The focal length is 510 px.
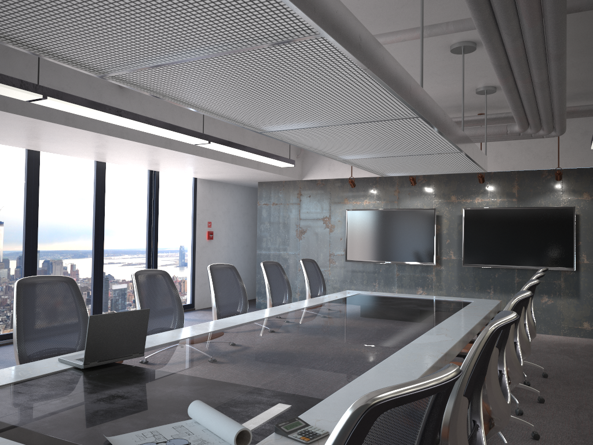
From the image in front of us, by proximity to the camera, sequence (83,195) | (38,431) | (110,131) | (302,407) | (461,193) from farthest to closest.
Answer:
(461,193) > (83,195) > (110,131) > (302,407) > (38,431)

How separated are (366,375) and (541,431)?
212 cm

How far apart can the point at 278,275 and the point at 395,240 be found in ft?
11.9

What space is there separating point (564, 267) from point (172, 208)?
659cm

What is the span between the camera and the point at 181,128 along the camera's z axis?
205 inches

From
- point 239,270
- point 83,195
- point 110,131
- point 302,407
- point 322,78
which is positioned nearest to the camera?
point 302,407

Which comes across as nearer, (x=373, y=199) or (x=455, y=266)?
(x=455, y=266)

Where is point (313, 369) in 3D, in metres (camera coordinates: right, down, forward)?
(0.09, 0.78, 2.71)

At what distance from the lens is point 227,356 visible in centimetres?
299

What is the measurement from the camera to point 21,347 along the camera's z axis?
10.2 feet

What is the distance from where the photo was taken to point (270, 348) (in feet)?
10.5

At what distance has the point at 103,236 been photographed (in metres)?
8.09

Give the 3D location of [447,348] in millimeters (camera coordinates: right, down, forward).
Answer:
(957, 799, 3258)

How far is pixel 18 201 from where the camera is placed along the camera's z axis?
685 centimetres

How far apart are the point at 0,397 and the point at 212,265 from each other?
2.93m

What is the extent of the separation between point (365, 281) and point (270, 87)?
21.8ft

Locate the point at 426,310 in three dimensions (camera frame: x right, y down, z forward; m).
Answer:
(1.26, 0.85, 4.97)

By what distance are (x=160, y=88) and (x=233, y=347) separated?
5.38 ft

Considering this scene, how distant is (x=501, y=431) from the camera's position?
3875 millimetres

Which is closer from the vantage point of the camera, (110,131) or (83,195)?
(110,131)

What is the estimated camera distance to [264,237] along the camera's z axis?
1026 centimetres

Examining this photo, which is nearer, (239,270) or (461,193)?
(461,193)

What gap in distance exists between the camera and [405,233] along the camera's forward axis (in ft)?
28.9
